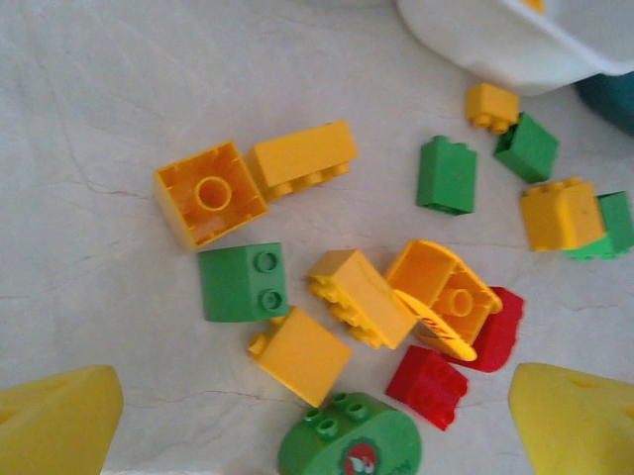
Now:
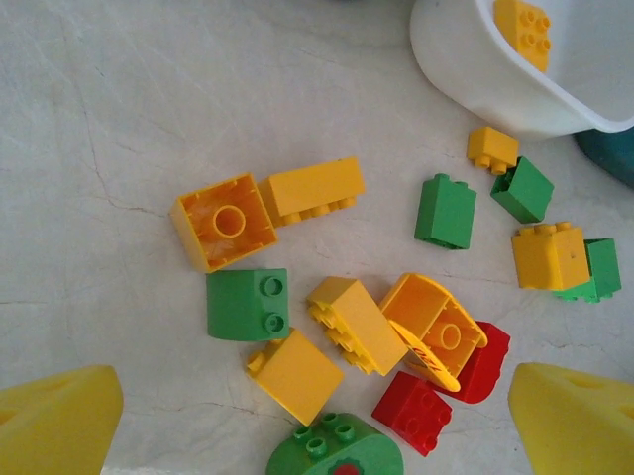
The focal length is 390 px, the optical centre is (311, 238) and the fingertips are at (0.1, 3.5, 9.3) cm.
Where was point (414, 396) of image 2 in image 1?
[428, 369]
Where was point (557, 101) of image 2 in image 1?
[559, 46]
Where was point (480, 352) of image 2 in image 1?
[495, 318]
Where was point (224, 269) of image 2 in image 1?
[214, 248]
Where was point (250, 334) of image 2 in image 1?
[247, 315]
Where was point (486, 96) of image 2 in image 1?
[482, 50]
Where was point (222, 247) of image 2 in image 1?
[212, 227]
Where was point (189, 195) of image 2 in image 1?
[167, 168]
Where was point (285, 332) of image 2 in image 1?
[285, 310]
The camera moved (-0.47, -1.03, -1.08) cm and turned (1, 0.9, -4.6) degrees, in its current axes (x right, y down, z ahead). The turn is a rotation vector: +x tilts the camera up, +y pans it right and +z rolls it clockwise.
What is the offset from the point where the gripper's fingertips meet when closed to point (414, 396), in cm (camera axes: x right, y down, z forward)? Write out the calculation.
Match in image 1: (428, 369)
Lens distortion: small
With the camera's turn undone = (428, 369) rotated by (-1, -0.9, 4.6) degrees = (411, 385)
Parallax in y = 385 - 396 = -11 px
Pixels from centre = 385 - 238 = 147 px
Depth = (focal length * move down - pixels from centre * move ahead) / parallax = (390 * (-1.03) - 147 * (-1.08)) / (-11) = (-401.7 - (-158.76)) / (-11) = -242.94 / (-11) = 22.1 cm
Right of the camera = (x - centre x) * depth / focal length = (414 - 311) * 22.1 / 390 = 5.8 cm
Down from the camera = (y - centre y) * depth / focal length = (396 - 238) * 22.1 / 390 = 9.0 cm
From the fingertips = (right, down, depth) - fingertips = (5.8, 9.0, 22.1) - (0.1, 3.5, 9.3) = (5.7, 5.5, 12.8) cm
Between the fingers? no
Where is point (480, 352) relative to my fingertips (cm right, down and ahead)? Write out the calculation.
Match in image 1: (495, 318)
Lens distortion: small
With the camera's turn undone = (495, 318) rotated by (-1, -0.9, 4.6) degrees = (481, 339)
Parallax in y = 339 - 352 = -13 px
Pixels from centre = 339 - 238 = 101 px
Depth = (focal length * move down - pixels from centre * move ahead) / parallax = (390 * (-1.03) - 101 * (-1.08)) / (-13) = (-401.7 - (-109.08)) / (-13) = -292.62 / (-13) = 22.5 cm
Right of the camera: about 9.9 cm
Down from the camera: about 6.6 cm
From the fingertips = (right, down, depth) - fingertips = (9.9, 6.6, 22.5) - (0.1, 3.5, 9.3) = (9.8, 3.1, 13.2) cm
Between the fingers? no
